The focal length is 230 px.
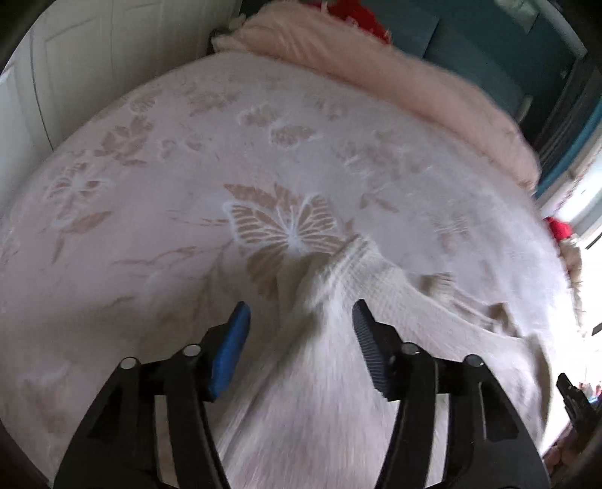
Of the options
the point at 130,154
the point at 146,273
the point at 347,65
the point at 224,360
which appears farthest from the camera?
the point at 347,65

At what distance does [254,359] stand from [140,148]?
26.0 centimetres

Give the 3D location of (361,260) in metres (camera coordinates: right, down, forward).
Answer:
(0.059, 0.013, 0.209)

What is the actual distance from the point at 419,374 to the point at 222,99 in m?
0.425

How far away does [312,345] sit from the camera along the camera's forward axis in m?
0.151

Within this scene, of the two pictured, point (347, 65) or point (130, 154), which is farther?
point (347, 65)

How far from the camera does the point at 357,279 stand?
197mm

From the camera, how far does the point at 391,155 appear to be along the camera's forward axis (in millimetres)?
356

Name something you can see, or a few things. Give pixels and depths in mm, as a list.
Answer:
- bedspread (188, 150): 231 mm

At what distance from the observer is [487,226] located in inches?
13.90

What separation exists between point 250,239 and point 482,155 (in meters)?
1.150

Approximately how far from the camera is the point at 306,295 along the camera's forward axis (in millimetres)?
172

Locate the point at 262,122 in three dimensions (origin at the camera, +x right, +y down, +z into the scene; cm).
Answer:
(-5.2, -18.1, 30.3)

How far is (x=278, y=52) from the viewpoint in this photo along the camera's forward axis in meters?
0.562

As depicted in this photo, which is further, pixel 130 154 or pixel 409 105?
pixel 409 105

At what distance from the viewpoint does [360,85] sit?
0.612 meters

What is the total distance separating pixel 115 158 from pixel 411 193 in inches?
15.61

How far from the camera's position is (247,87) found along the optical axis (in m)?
0.375
